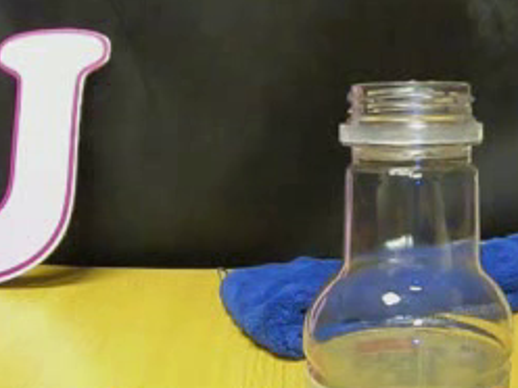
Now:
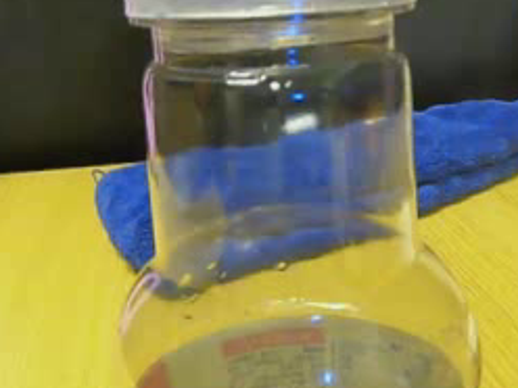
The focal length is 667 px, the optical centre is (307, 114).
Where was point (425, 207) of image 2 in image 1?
[501, 312]
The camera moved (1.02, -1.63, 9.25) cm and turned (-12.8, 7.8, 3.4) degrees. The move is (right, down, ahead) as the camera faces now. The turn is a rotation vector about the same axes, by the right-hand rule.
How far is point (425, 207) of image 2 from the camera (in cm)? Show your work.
In image 1: (501, 312)
Lens distortion: too large to triangulate
Depth by eye ≈ 43.9 cm
